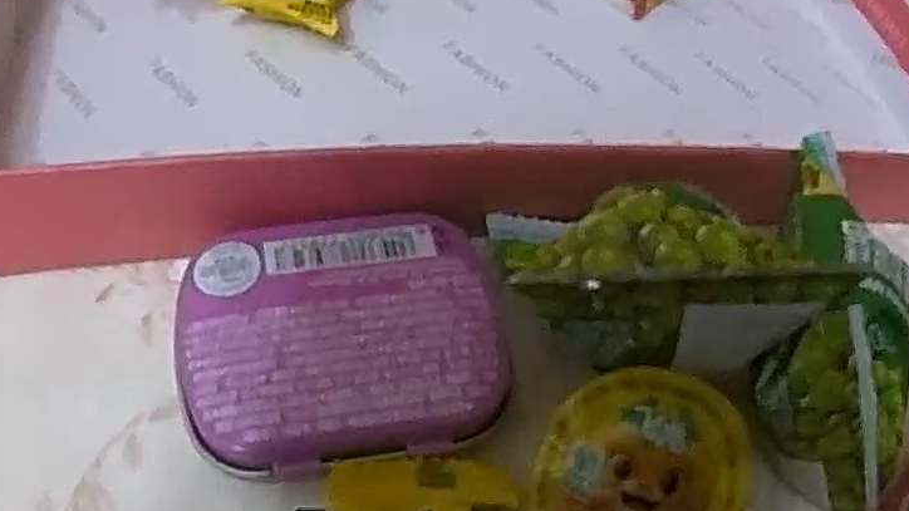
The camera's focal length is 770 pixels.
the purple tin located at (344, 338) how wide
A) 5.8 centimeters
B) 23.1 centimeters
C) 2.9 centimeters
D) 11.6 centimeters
A)
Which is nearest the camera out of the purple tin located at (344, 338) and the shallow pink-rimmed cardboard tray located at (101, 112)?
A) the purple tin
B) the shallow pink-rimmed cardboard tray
A)
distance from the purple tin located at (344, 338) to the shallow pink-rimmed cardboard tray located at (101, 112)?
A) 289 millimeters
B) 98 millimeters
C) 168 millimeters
B)
